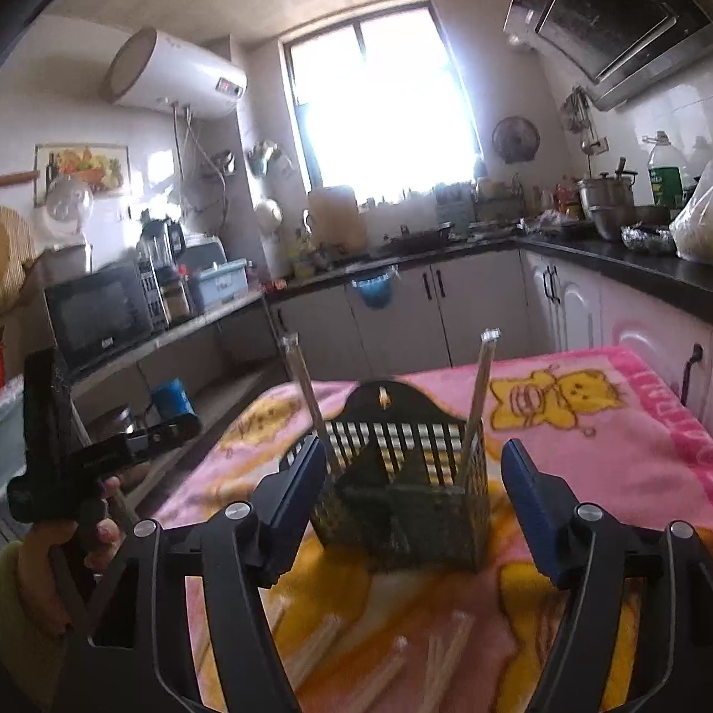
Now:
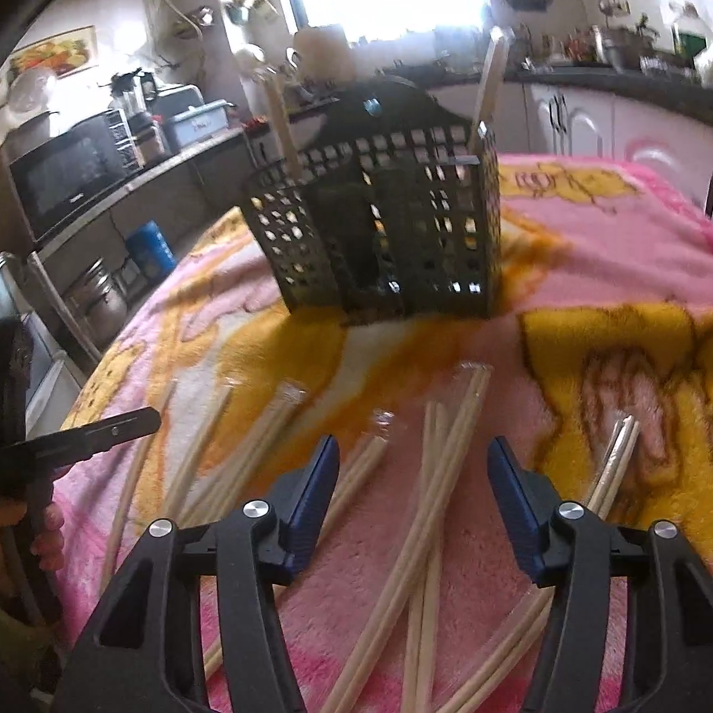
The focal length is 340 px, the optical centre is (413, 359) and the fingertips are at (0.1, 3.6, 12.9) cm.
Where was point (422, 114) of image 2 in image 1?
[425, 412]
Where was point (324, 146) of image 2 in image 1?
[347, 422]
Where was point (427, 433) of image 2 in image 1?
[430, 655]
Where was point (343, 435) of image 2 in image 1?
[373, 652]
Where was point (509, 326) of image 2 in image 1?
[491, 579]
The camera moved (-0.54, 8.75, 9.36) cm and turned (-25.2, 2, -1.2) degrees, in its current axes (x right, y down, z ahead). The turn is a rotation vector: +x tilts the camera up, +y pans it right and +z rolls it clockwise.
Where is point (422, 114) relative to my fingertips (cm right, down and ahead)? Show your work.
Match in image 1: (425, 412)
Lens distortion: too large to triangulate
Estimated depth ≈ 19.1 cm
Right of the camera ≈ 0.6 cm
Down from the camera ≈ -17.0 cm
From the fingertips = (right, down, depth) − fingertips = (0.6, -17.0, 19.1) − (0.1, 3.6, 12.9) = (0.5, -20.6, 6.2) cm
Would closing now pinch that exact spot? no
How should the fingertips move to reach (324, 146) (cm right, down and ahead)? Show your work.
Match in image 1: (347, 422)
Lens distortion: too large to triangulate
Estimated depth ≈ 22.7 cm
Right of the camera ≈ -7.1 cm
Down from the camera ≈ -17.1 cm
From the fingertips = (right, down, depth) − fingertips = (-7.1, -17.1, 22.7) − (0.1, 3.6, 12.9) = (-7.2, -20.7, 9.8) cm
Would closing now pinch that exact spot? no
